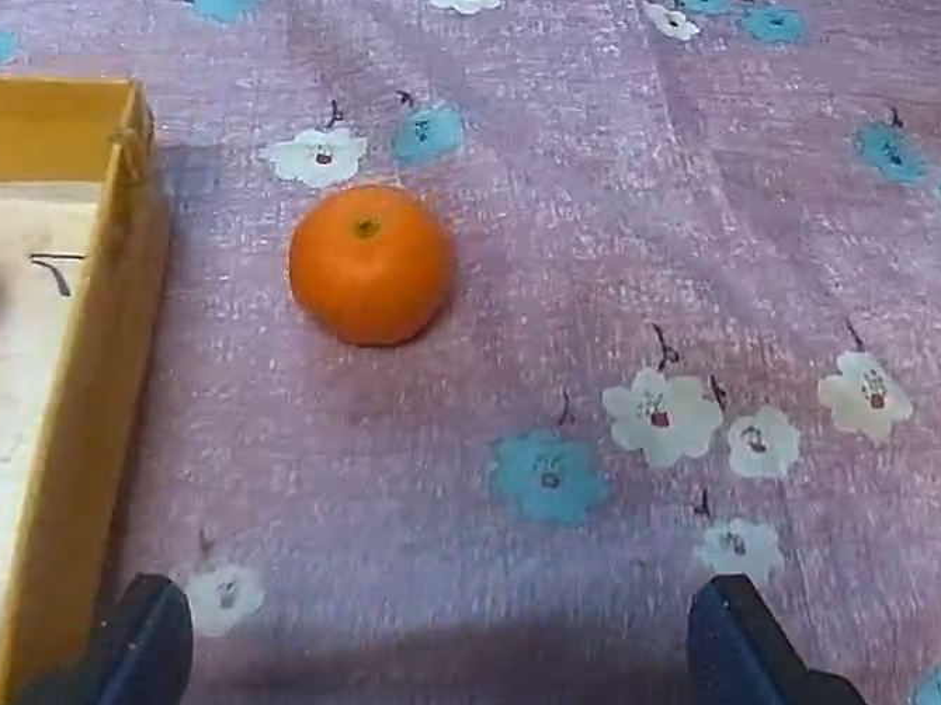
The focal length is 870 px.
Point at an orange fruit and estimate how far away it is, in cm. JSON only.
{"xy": [367, 263], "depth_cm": 17.7}
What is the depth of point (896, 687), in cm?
15.1
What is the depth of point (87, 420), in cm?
15.1
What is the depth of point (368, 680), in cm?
15.4
